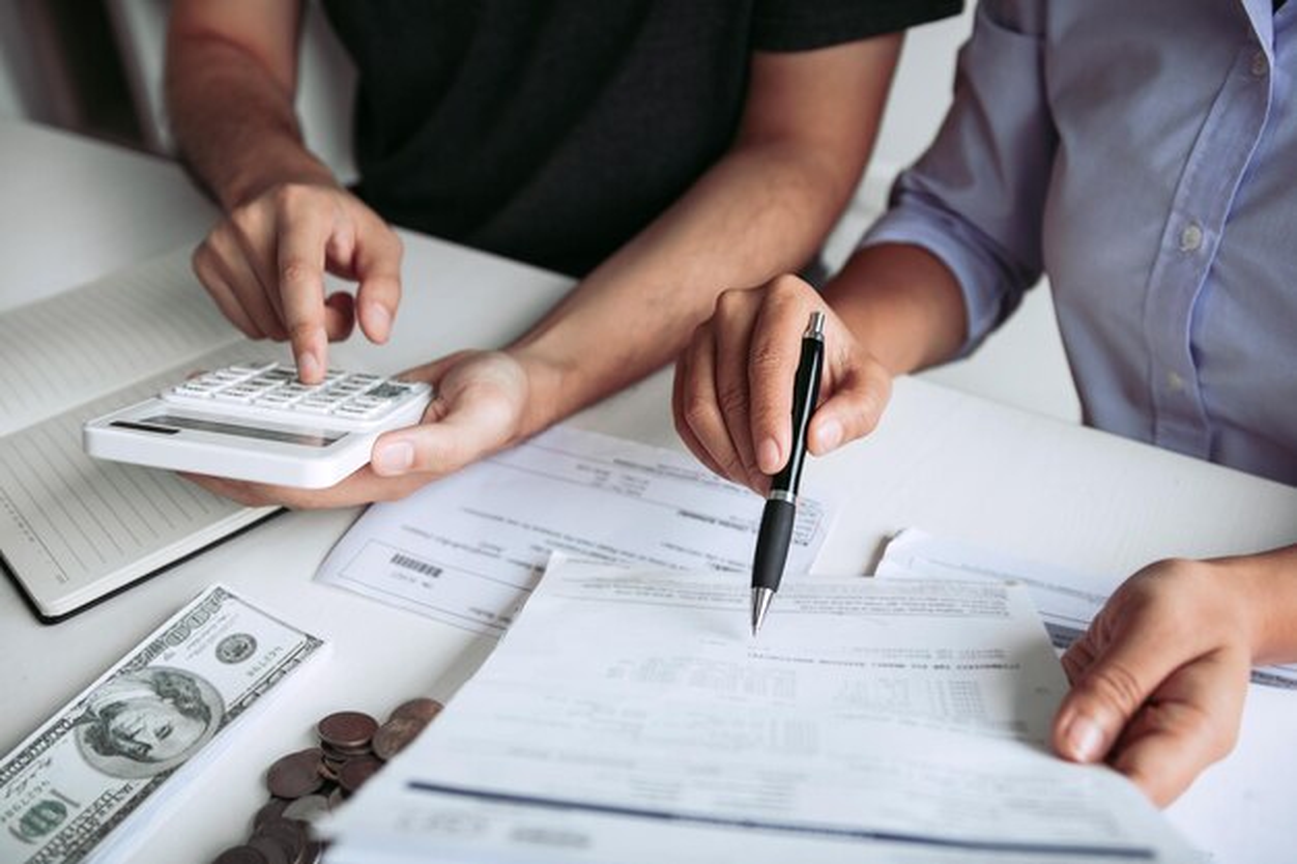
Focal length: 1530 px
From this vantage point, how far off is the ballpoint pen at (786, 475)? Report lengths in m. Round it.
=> Around 0.63 metres.
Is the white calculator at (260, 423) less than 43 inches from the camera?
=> yep
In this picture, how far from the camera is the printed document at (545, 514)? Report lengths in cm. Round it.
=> Close to 69 centimetres.
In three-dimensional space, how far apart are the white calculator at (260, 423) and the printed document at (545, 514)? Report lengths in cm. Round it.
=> It's about 13 centimetres.
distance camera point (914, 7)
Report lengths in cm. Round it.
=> It's 89 centimetres away.
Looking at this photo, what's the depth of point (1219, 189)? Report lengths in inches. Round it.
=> Close to 28 inches.
